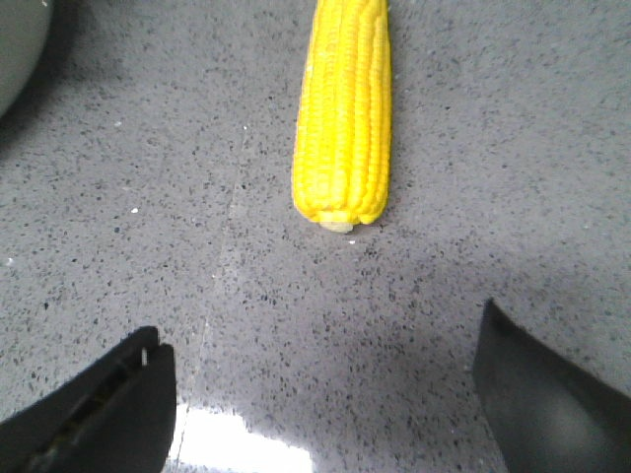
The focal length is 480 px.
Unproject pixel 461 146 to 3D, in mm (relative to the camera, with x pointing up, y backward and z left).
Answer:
(47, -290, -89)

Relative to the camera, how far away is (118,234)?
281 millimetres

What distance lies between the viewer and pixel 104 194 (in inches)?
11.35

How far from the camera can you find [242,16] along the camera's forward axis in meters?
0.323

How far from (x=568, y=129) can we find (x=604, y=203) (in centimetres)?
4.9

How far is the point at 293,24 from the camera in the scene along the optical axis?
0.320 m

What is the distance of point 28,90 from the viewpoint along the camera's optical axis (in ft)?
1.021

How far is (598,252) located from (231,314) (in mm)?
204

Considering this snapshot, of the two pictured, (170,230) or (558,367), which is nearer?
(558,367)

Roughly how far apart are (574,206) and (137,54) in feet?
0.926

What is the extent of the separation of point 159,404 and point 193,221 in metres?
0.183

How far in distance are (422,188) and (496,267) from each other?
0.060m

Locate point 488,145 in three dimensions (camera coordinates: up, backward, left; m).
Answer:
(0.047, -0.289, -0.104)

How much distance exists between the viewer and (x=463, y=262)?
0.882 ft

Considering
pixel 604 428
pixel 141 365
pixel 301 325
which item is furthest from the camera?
pixel 301 325

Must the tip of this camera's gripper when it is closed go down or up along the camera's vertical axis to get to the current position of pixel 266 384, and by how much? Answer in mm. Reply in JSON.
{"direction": "down", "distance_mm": 51}

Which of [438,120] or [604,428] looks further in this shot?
[438,120]

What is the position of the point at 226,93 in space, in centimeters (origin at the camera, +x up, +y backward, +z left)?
(8.3, -30.6, 5.4)

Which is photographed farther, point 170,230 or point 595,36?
point 595,36

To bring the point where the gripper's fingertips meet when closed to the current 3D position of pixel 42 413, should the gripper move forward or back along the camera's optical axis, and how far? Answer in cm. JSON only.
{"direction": "back", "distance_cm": 3.8}

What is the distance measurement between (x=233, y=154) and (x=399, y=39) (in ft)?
0.429

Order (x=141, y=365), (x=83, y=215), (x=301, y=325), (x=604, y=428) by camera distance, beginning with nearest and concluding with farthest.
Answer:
(x=604, y=428)
(x=141, y=365)
(x=301, y=325)
(x=83, y=215)

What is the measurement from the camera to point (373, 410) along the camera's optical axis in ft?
0.816

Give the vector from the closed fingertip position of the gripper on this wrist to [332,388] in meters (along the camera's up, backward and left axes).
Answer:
(-0.053, -0.136, -0.008)

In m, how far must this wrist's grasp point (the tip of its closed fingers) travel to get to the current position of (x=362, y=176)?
0.137

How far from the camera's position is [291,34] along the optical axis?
31.8 centimetres

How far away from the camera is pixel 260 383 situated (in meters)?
0.254
